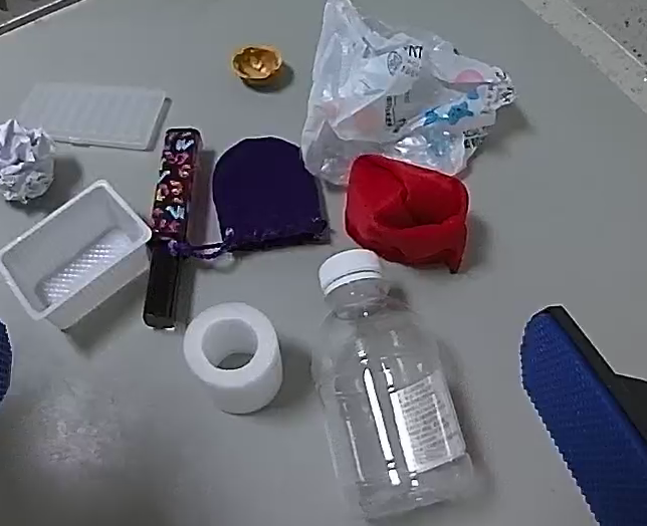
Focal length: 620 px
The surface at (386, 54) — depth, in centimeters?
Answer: about 37.2 centimeters
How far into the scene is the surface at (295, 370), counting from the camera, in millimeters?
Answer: about 321 millimeters
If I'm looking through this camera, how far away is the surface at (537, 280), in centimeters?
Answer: about 34.2 centimeters
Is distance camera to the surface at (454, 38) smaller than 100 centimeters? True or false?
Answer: true
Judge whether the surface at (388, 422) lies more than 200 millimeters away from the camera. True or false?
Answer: true
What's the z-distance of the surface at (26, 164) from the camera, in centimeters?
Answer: about 35.3 centimeters
